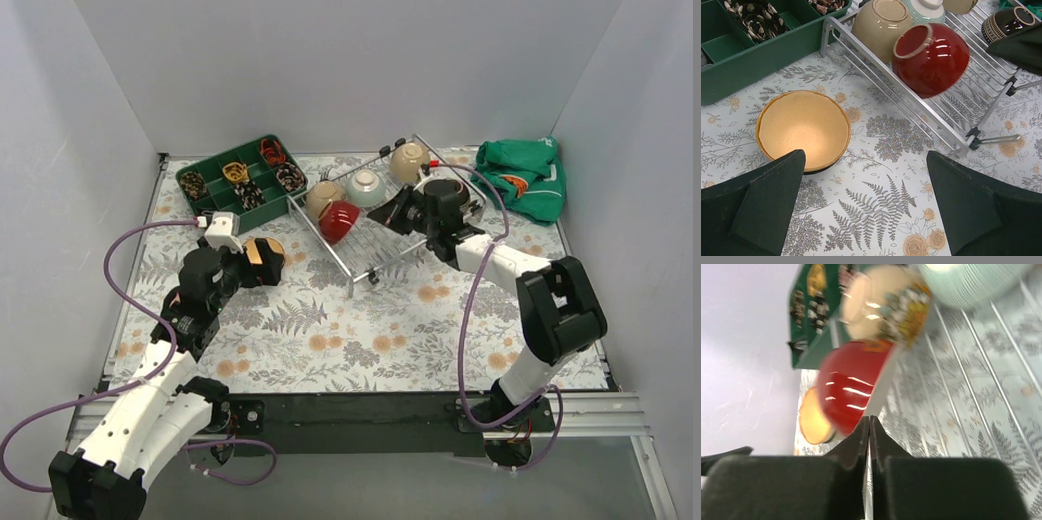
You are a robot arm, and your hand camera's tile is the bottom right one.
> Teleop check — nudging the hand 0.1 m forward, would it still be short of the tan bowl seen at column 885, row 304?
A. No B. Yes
B. Yes
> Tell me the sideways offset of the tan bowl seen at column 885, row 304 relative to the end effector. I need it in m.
right 0.015 m
